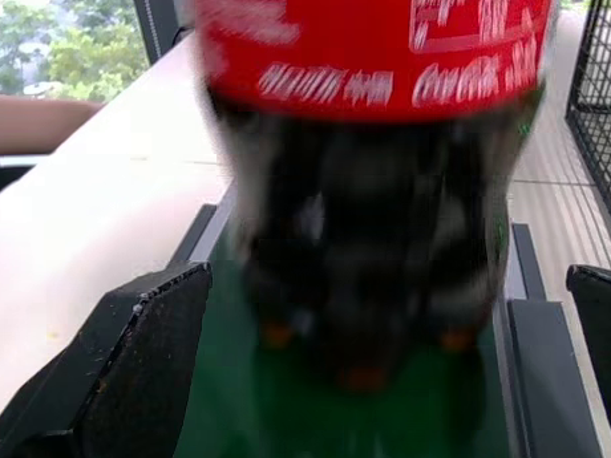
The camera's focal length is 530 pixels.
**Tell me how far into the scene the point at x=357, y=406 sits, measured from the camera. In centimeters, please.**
Close to 11.9 cm.

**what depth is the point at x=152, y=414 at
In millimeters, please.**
I'd say 74 mm.

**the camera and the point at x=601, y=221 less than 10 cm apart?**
no

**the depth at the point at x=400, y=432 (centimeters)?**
About 11.4 cm.

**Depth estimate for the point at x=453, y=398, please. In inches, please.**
Depth: 4.7 in.

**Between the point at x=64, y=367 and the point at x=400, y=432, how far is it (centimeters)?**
approx 7.6 cm

